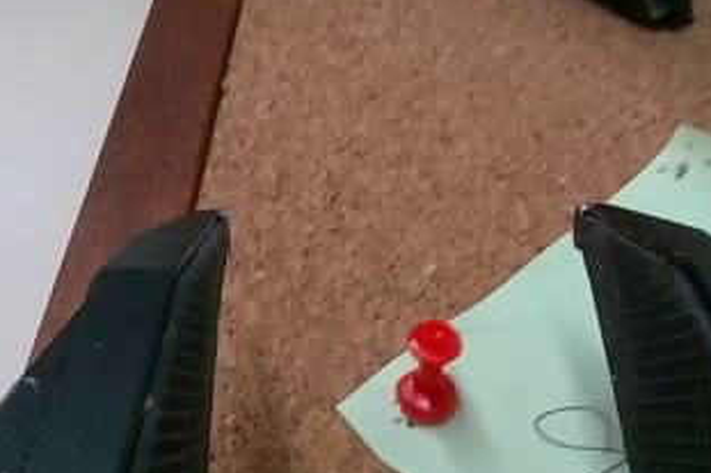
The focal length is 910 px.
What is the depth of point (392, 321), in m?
0.13
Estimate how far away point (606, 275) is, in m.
0.11
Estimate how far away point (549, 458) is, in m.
0.12
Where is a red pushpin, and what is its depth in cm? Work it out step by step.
Pixel: (426, 389)
Opposite edges: (426, 424), (430, 321)
Apparent size = √((430 - 426)² + (424 - 321)²) = 103 px
Physical size ≈ 1.4 cm
Distance from the camera = focal length · physical size / apparent size = 910 · 1.4 / 103 = 12.4 cm
